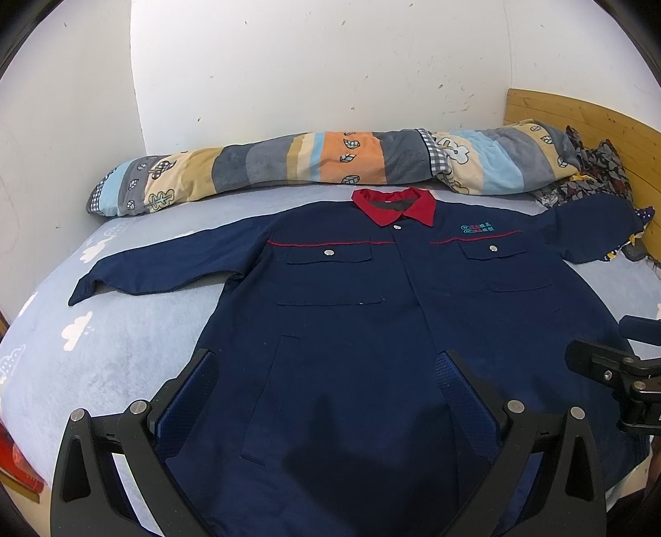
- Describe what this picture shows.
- A navy work jacket with a red collar is spread out on a bed with a pale blue sheet, with a rolled-up multicoloured quilt behind it and a black gripper in the foreground.
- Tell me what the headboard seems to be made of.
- Light-coloured wood
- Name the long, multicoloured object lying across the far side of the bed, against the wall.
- It is a rolled or folded patchwork-patterned quilt.
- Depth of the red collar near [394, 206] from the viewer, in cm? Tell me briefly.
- Around 49.5 cm.
